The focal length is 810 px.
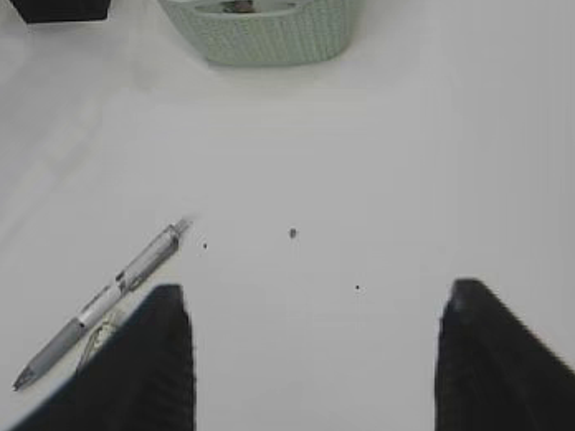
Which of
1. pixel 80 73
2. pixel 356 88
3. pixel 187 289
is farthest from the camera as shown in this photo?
pixel 80 73

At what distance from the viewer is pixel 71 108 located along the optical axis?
0.63 meters

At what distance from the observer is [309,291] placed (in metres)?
0.53

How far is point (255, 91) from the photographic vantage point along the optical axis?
608 millimetres

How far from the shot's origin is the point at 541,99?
0.56 meters

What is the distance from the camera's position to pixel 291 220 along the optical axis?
55.3 cm

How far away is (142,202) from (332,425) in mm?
206

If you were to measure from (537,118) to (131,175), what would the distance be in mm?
292

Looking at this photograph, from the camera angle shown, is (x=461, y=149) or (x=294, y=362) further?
(x=461, y=149)

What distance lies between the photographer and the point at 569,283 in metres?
0.50

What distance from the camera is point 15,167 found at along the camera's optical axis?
616 mm

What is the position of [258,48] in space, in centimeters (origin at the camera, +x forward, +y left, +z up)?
(58.4, 2.1, 12.2)

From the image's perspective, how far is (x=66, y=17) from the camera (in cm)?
67.1

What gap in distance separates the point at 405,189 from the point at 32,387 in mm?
272

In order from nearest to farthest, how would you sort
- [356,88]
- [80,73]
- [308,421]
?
[308,421] < [356,88] < [80,73]

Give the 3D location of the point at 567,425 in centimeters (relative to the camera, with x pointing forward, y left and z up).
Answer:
(8.1, -2.7, -2.0)

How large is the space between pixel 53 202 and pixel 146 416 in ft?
1.73

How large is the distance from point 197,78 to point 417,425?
0.999 feet

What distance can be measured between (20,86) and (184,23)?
0.16 metres

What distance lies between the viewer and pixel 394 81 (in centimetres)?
58.7

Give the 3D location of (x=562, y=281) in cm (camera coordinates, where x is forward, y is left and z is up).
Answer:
(49.8, -16.8, -4.0)

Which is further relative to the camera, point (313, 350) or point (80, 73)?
point (80, 73)

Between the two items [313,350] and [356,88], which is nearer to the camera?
[313,350]
